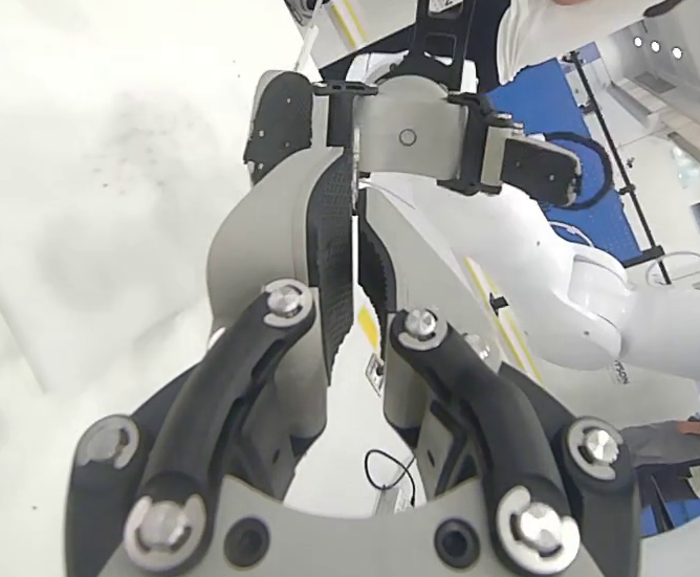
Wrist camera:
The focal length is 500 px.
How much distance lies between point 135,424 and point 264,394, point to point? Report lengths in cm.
2.0 cm

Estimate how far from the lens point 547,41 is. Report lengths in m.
1.200 m

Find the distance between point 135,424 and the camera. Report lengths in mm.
81 mm

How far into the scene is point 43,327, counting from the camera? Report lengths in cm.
27.9 cm

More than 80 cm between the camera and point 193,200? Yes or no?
No

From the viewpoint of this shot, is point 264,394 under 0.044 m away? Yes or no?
No

